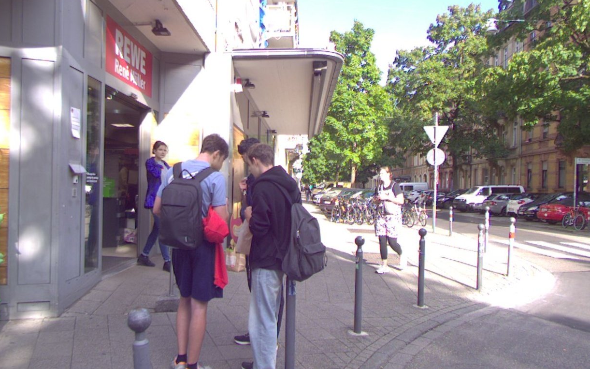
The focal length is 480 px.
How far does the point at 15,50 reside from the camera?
14.3 ft

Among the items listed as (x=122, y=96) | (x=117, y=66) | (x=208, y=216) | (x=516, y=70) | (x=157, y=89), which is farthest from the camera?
(x=516, y=70)

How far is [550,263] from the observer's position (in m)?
10.1

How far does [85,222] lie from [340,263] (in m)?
4.73

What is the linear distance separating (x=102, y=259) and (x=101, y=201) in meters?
0.71

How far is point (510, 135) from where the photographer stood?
46.1 meters

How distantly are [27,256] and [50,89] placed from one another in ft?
5.24

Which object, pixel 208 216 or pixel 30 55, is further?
pixel 30 55

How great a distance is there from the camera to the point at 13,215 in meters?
4.37

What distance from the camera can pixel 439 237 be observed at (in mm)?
14704

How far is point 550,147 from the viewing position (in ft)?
128

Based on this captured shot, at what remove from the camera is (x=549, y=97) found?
2251cm

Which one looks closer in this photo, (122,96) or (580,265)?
(122,96)

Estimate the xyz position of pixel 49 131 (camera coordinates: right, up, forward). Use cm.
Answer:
(-243, 50, 451)

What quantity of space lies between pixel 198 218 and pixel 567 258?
1028 centimetres

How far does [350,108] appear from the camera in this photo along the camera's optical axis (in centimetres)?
3424

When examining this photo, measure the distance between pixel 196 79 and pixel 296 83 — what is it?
10.3 feet

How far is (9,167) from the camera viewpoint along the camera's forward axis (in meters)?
4.38

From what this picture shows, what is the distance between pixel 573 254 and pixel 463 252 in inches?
112

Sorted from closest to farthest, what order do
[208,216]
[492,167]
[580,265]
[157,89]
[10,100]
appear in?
[208,216]
[10,100]
[157,89]
[580,265]
[492,167]

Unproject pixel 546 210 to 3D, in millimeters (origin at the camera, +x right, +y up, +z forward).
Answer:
(11814, -1186, 24168)

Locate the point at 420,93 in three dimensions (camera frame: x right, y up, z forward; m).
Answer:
(11.67, 8.33, 46.94)
